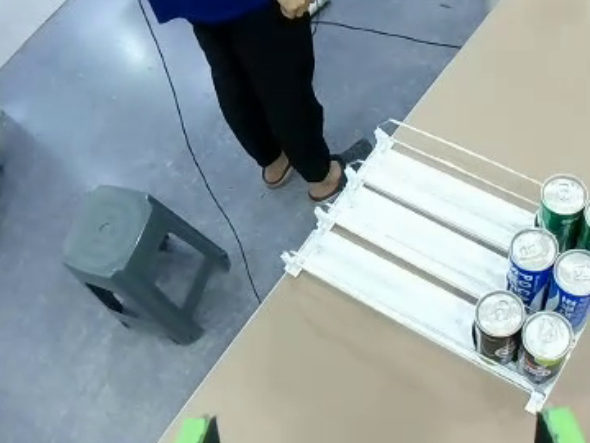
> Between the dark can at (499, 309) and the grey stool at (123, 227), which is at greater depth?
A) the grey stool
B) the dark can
A)
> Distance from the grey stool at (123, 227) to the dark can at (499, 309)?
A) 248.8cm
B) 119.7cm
B)
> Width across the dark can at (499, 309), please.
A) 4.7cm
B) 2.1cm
A)
